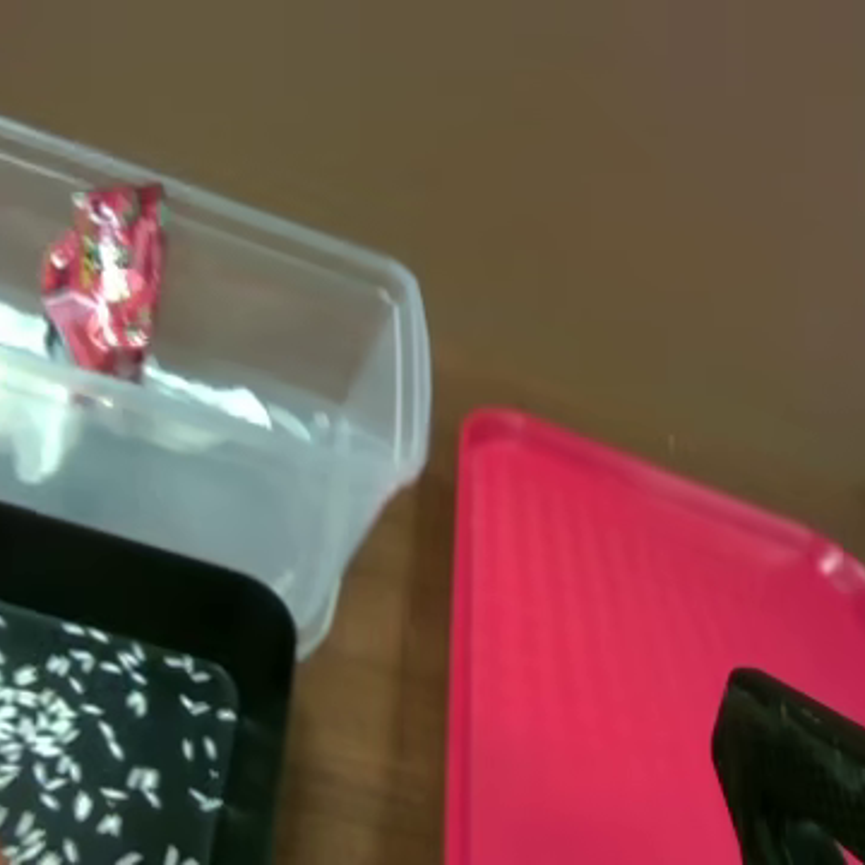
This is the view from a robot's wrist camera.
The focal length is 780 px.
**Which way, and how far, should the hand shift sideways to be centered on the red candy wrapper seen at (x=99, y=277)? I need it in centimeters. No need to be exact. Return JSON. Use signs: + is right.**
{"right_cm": -12}

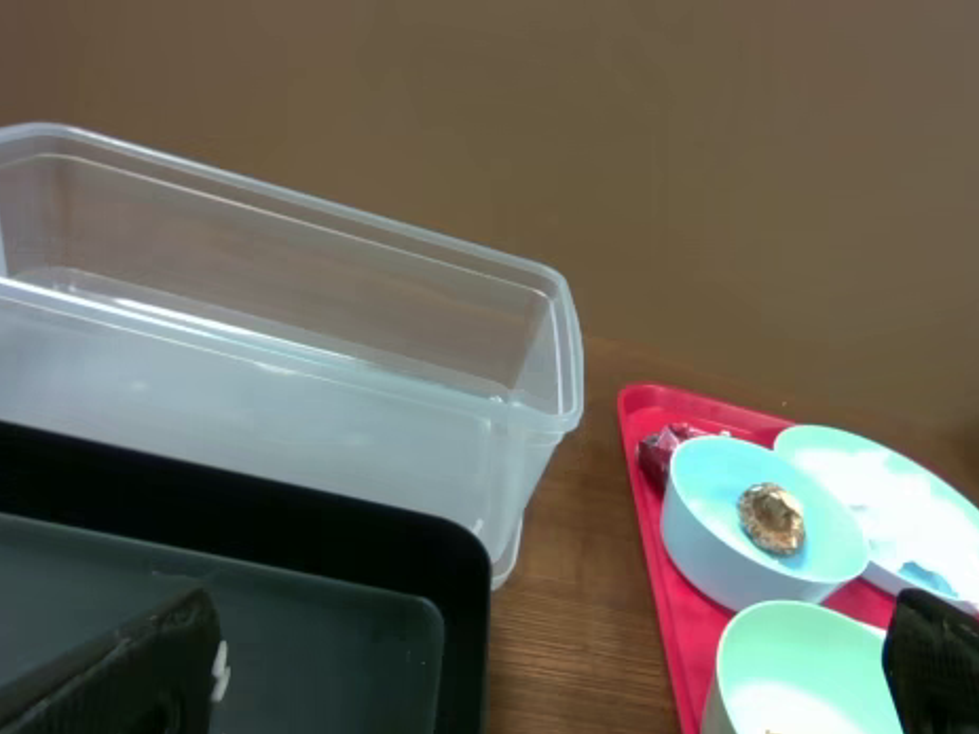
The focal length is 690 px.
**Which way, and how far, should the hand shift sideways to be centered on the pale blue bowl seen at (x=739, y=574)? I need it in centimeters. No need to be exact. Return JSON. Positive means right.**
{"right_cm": 9}

